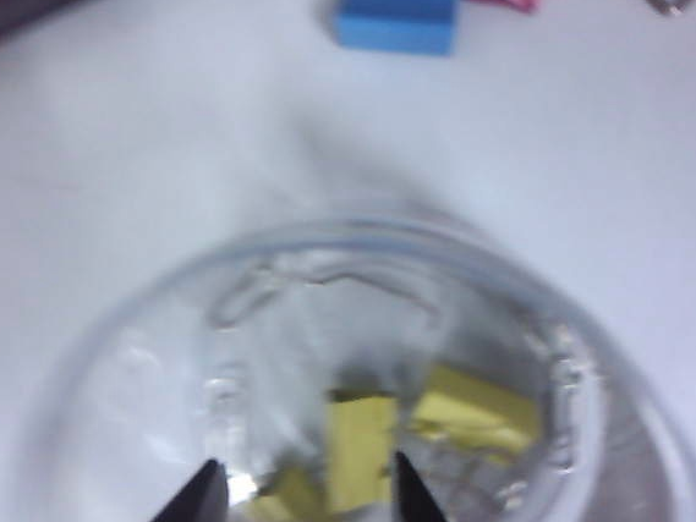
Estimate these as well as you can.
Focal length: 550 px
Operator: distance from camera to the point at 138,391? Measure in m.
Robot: 0.149
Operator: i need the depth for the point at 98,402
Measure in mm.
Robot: 151
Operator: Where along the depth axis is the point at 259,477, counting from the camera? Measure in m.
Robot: 0.148
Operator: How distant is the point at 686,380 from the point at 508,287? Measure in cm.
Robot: 4.7
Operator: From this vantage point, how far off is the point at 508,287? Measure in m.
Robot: 0.132
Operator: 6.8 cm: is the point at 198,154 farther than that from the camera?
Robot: yes
